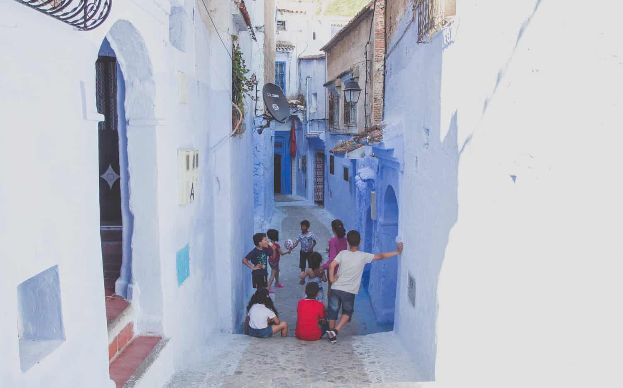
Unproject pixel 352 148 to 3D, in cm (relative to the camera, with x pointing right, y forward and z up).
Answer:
(81, 984, 90)

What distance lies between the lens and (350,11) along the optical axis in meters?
40.2

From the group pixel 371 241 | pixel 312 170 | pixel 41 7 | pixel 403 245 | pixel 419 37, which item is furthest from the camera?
pixel 312 170

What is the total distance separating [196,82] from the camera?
5652 mm

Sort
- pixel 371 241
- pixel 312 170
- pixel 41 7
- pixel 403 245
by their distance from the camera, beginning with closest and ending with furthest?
pixel 41 7 → pixel 403 245 → pixel 371 241 → pixel 312 170

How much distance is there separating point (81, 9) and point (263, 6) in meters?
12.5

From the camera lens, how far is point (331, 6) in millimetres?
36281

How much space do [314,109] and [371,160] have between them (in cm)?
1197

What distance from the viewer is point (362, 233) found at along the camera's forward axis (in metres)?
11.1

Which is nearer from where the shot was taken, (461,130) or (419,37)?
(461,130)

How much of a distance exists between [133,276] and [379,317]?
5.17 metres

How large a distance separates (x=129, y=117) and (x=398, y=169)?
392cm

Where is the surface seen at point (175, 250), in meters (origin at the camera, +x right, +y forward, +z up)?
(-1.28, 4.70, -0.53)

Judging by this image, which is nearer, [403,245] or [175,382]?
[175,382]

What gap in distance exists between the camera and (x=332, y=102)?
754 inches

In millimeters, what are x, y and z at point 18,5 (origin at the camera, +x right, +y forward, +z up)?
(-1357, 2314, 872)

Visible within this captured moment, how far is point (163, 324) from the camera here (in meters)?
4.39

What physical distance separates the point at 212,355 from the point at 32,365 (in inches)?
128

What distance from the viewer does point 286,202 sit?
22922mm

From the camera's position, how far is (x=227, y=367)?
5.11 metres

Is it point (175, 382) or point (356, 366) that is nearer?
point (175, 382)

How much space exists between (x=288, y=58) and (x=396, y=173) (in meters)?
18.5

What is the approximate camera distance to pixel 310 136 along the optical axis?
2141 centimetres
